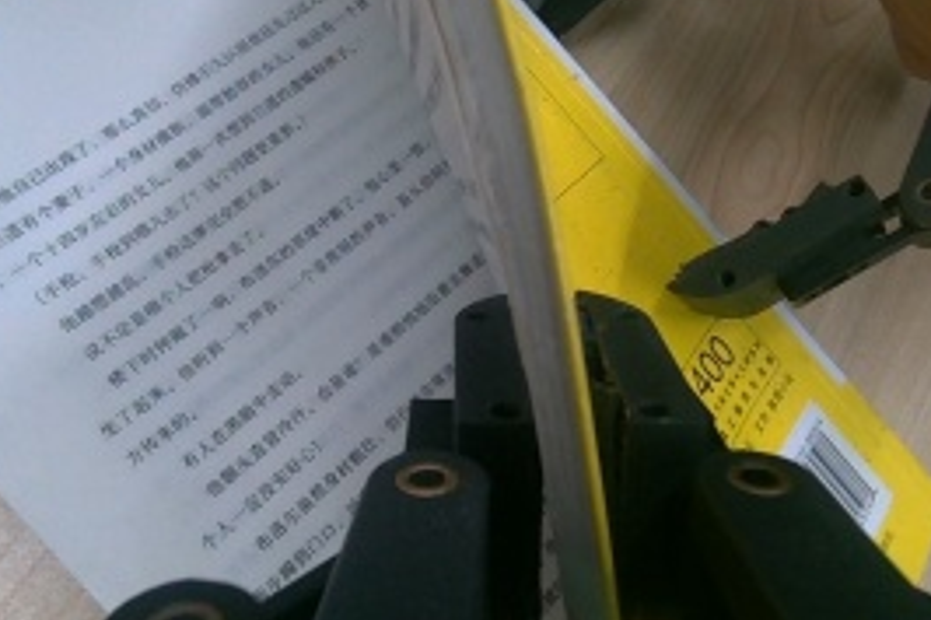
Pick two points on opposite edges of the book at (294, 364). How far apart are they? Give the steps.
Real size ≈ 14.7 cm
Edge pixels: (56, 553), (608, 117)
Apparent size = √((608 - 56)² + (553 - 117)²) = 703 px
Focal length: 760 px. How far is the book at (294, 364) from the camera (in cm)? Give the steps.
Depth = focal length · real size / apparent size = 760 · 14.7 / 703 = 15.9 cm
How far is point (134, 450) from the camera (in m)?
0.145
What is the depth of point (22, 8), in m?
0.166
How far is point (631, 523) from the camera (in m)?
0.074
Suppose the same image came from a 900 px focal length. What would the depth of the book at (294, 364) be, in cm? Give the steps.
Depth = focal length · real size / apparent size = 900 · 14.7 / 703 = 18.8 cm
